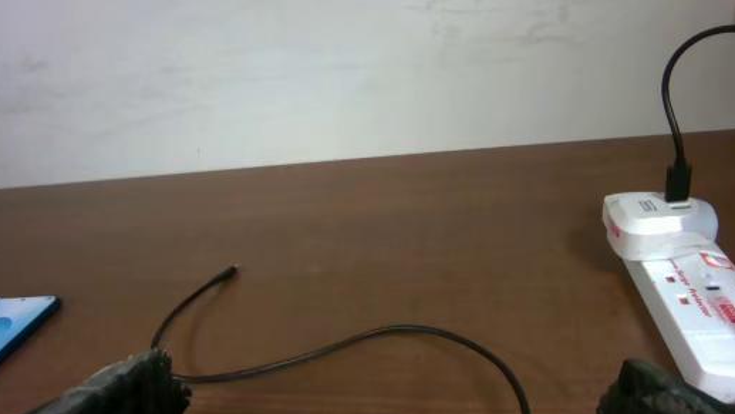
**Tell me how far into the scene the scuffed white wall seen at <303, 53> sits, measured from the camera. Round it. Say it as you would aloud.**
fifty-eight centimetres

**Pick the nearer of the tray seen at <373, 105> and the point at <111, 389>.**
no tray in this image

